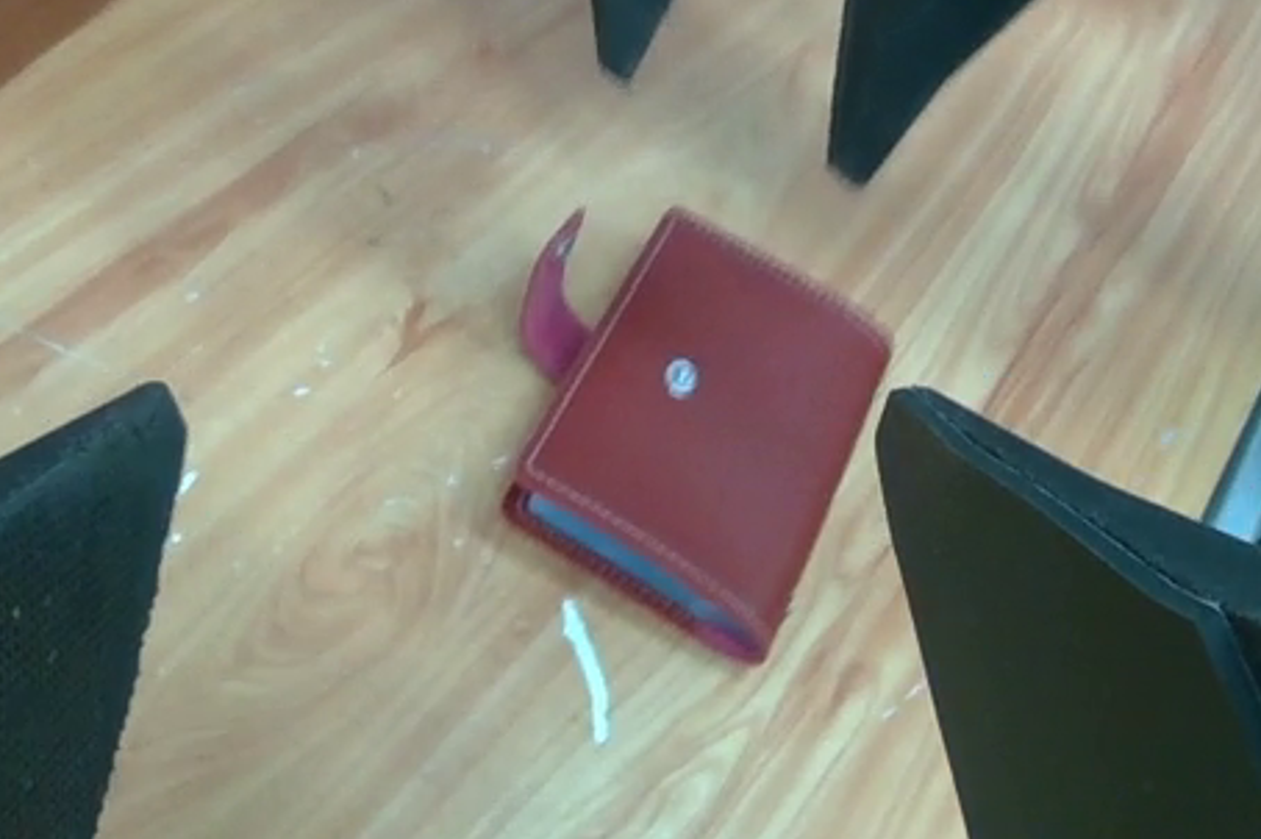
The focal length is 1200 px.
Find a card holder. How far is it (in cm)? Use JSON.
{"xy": [692, 440], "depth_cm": 30.3}
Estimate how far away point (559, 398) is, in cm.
30.1
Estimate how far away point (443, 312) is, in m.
0.334
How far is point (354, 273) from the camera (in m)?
0.335
